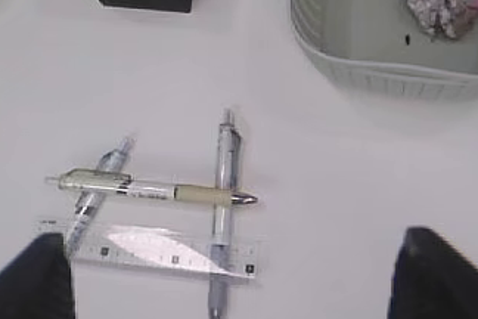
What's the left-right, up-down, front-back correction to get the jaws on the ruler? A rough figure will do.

38 millimetres left, 223 millimetres down, 304 millimetres forward.

